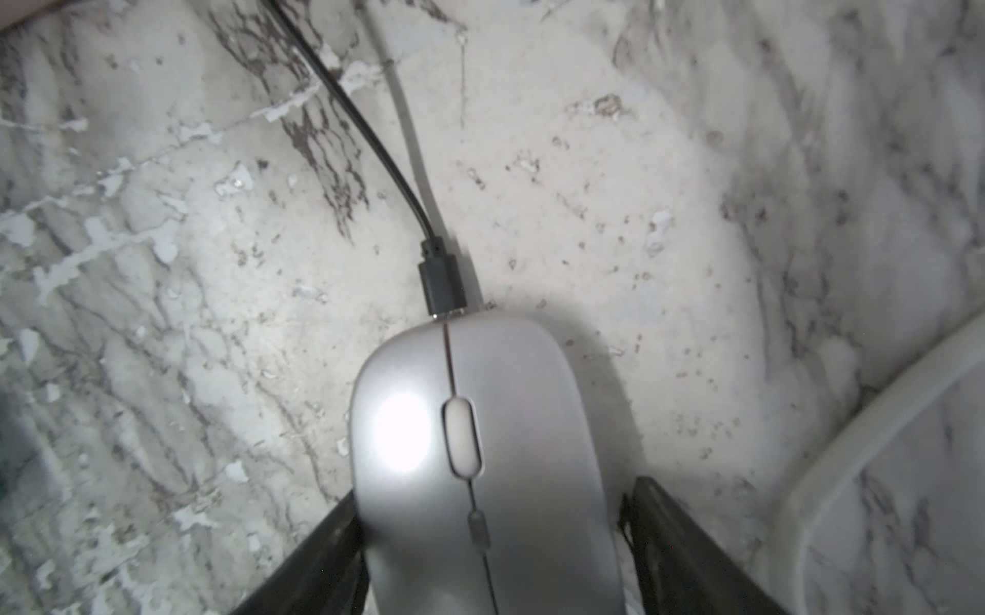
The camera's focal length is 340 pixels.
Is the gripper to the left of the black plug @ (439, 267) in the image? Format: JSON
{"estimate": false}
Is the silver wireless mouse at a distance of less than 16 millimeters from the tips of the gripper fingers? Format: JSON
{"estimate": false}
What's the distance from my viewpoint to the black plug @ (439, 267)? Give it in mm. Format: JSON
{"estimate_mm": 87}
